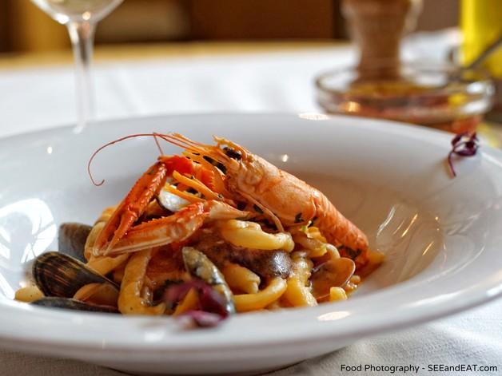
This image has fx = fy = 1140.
How far off is the wine glass stem at 83,69 from the open mussel at 64,275? Answer in centimetres. Just the number. 35.5
Which one is less deep in the scene, the wine glass stem or the seafood pasta? seafood pasta
How far does the camera sit from the orange shrimp at 245,186? Answer in centimetres. Just the number. 60.9
How far from the camera would you say the open mussel at 64,275 is? Answer in centimetres. Just the number. 56.4
